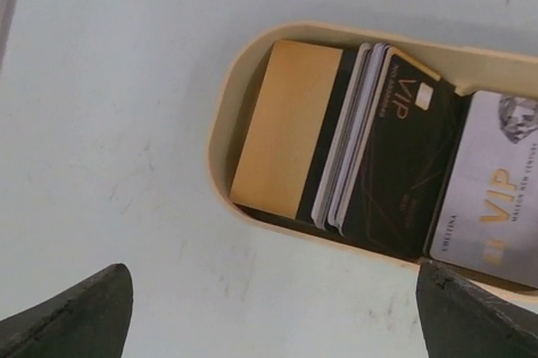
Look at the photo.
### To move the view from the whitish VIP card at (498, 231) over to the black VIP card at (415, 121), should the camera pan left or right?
left

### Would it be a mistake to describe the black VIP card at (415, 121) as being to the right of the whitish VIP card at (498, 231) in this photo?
yes

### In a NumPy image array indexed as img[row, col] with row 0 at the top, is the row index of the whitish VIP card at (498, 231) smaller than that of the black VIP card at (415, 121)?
no

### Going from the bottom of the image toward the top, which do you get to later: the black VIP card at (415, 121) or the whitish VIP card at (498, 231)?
the black VIP card

